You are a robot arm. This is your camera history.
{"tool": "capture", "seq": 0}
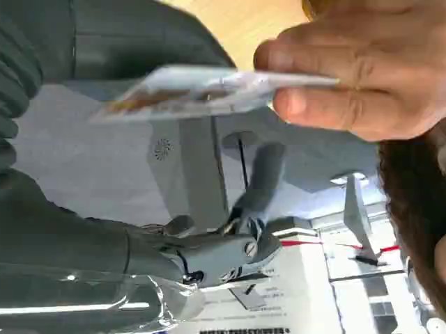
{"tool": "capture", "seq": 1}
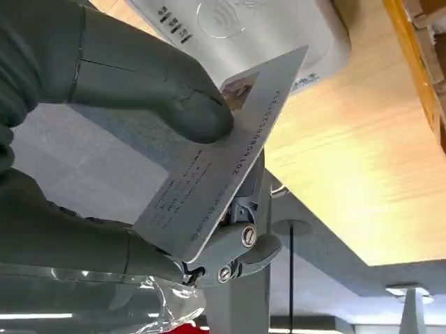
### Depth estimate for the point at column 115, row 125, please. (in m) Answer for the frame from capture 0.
1.97

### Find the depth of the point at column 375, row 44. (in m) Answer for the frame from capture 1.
0.20

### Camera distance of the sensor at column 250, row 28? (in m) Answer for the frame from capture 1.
0.17

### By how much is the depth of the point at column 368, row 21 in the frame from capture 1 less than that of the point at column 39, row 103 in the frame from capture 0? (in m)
1.45

